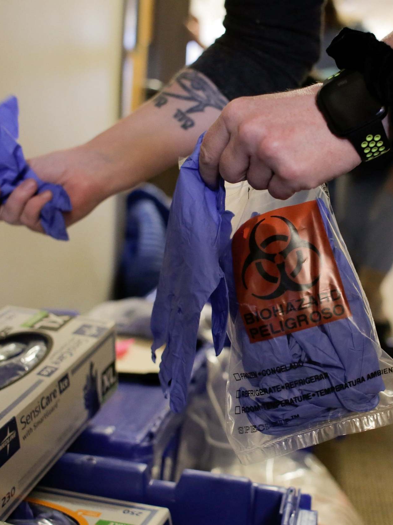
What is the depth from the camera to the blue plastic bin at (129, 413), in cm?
72.2
